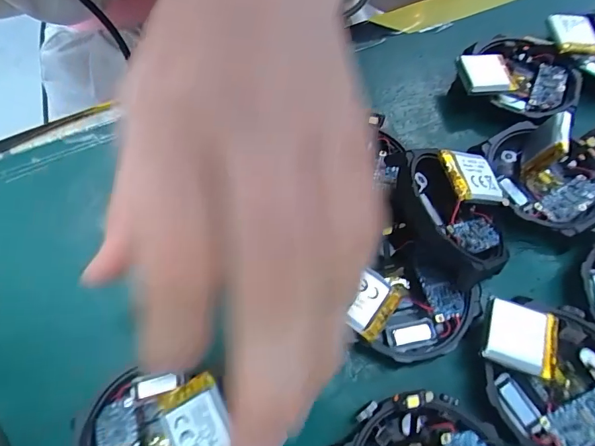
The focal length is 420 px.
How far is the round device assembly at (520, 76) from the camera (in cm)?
19.6
